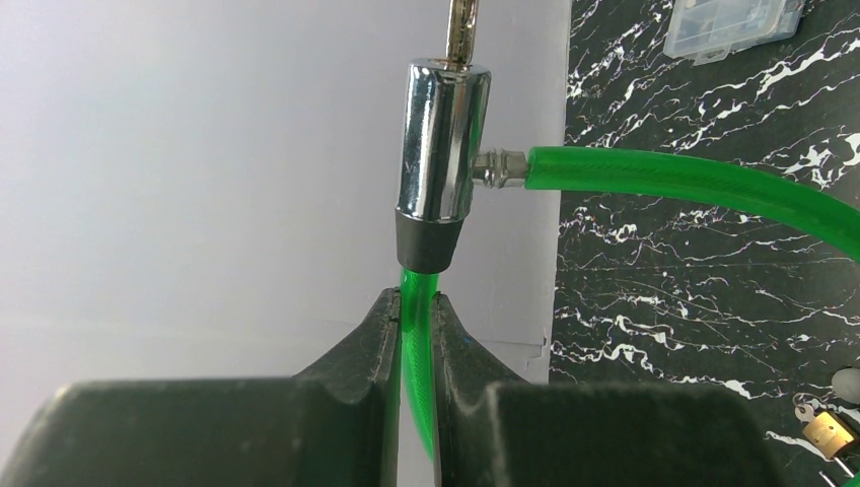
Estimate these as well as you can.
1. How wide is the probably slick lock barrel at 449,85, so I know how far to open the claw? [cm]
1.8 centimeters
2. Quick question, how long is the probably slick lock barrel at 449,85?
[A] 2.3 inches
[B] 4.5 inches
A
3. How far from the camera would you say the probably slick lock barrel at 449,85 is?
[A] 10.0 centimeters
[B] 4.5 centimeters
A
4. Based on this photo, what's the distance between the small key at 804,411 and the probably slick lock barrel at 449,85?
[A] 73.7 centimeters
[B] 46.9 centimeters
B
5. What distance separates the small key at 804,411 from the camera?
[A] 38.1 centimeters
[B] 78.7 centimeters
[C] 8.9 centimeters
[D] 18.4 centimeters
A
